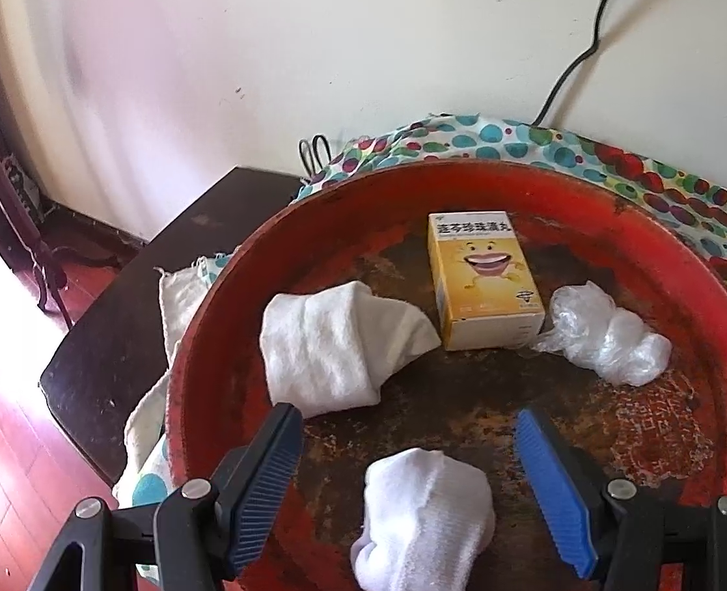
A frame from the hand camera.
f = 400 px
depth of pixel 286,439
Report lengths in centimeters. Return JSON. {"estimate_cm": 10.1}
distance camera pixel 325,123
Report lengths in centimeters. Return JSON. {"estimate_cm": 52.3}
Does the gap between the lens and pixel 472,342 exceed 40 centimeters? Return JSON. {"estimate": false}
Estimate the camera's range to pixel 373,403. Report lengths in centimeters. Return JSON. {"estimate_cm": 17.8}
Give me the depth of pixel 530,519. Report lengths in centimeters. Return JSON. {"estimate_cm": 14.9}
